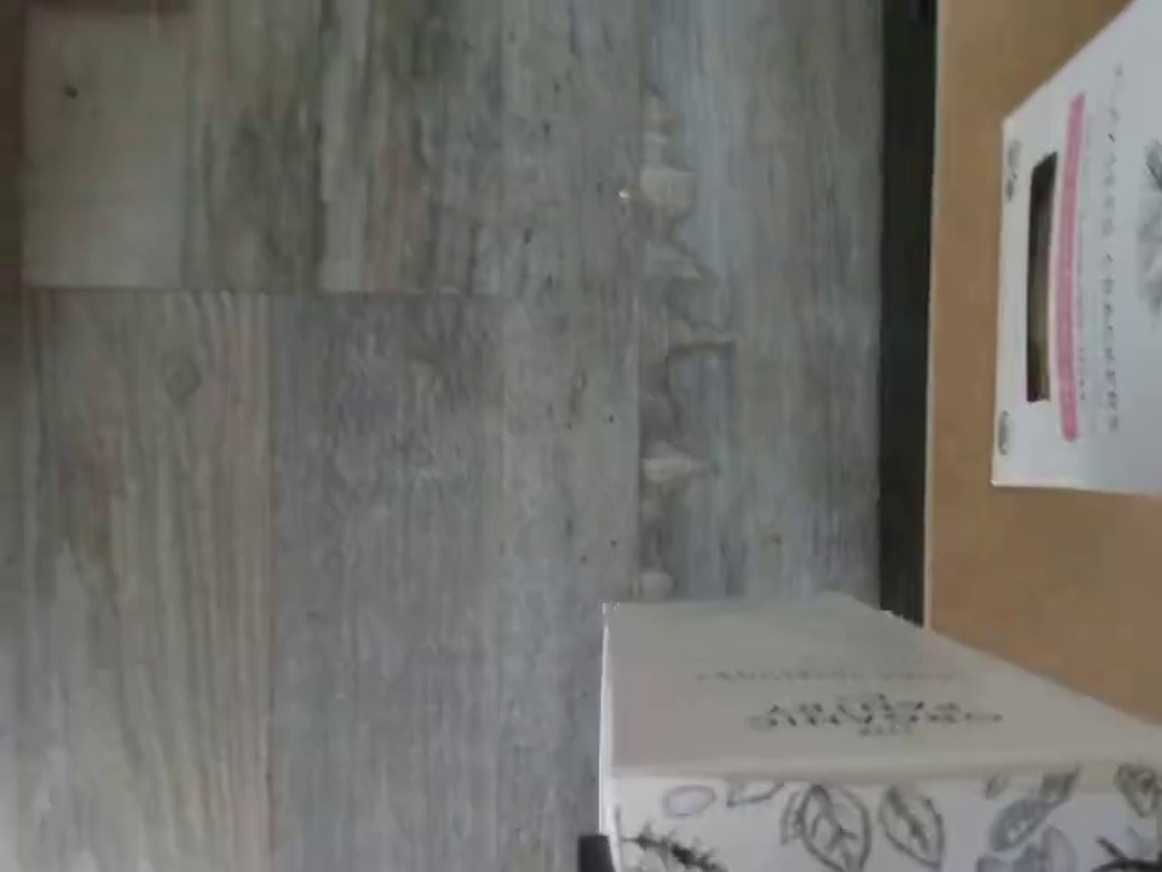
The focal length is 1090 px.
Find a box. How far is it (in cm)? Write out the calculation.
Location: (1079, 349)
Edges: (1077, 55), (1077, 487)
Apparent size = 487 - 55 = 432 px
True size ≈ 11.8 cm
Depth = focal length · true size / apparent size = 1090 · 11.8 / 432 = 29.8 cm
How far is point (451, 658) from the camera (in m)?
0.427
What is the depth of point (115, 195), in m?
0.425
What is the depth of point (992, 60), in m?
0.361
